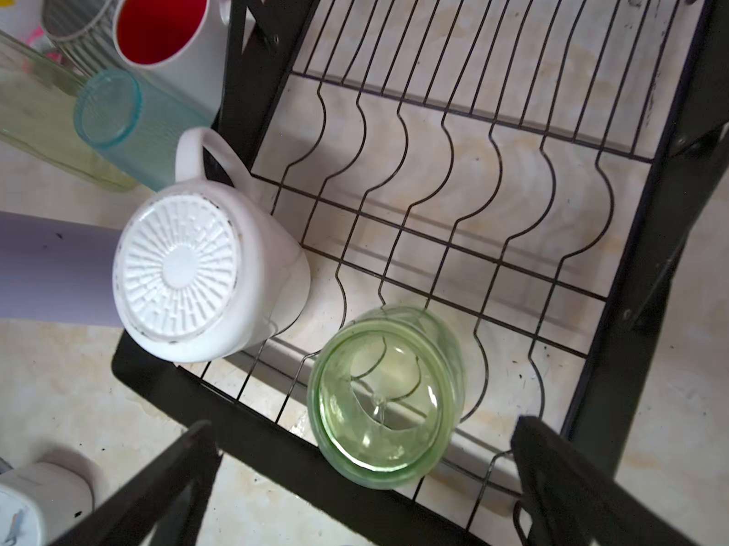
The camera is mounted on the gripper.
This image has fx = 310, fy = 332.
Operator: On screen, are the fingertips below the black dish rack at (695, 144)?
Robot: yes
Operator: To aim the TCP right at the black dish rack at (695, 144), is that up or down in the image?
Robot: up
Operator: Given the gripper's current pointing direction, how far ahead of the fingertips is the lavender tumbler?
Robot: 0.112 metres
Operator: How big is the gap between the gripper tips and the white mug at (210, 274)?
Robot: 0.111 metres
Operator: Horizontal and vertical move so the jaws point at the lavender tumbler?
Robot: left: 0.230 metres / up: 0.004 metres
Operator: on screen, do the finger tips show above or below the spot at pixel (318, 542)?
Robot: above
